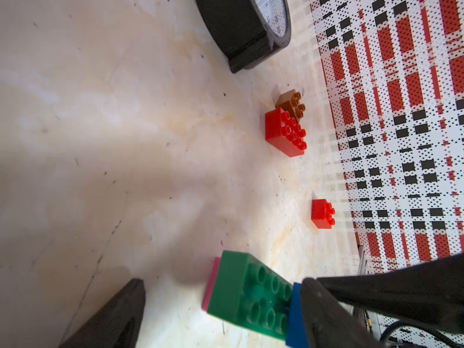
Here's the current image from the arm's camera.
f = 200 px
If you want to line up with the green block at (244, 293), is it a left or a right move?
right
